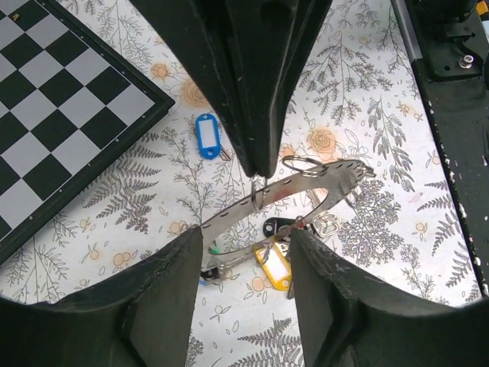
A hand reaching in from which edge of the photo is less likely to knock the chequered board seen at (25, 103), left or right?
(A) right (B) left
A
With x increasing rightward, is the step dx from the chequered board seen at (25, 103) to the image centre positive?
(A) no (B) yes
B
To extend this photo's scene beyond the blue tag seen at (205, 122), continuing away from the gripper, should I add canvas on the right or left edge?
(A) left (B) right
A
